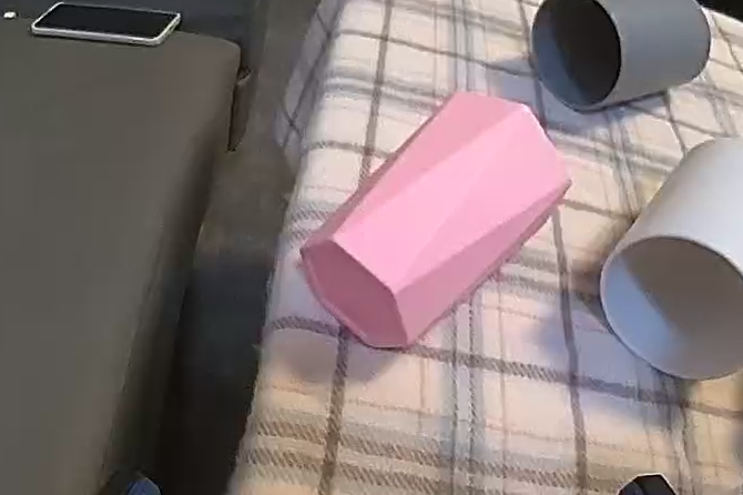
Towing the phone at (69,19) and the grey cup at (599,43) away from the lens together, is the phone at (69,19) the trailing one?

no

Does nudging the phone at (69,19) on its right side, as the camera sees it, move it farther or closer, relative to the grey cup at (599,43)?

farther

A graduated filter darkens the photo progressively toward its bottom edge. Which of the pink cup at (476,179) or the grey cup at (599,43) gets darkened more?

the pink cup

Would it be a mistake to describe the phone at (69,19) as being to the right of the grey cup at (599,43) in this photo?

yes

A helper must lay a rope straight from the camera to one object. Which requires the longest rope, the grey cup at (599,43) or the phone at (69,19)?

the phone

